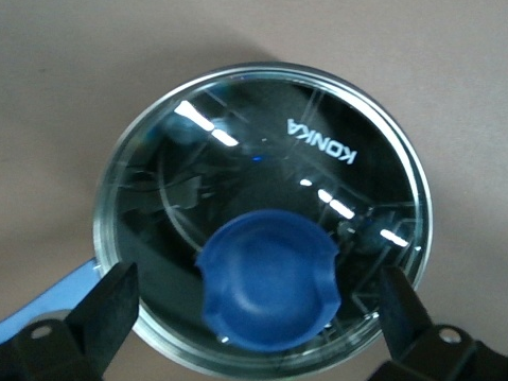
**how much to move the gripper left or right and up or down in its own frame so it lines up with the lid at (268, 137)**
2mm to the right / 57mm up

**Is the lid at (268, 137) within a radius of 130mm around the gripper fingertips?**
Yes

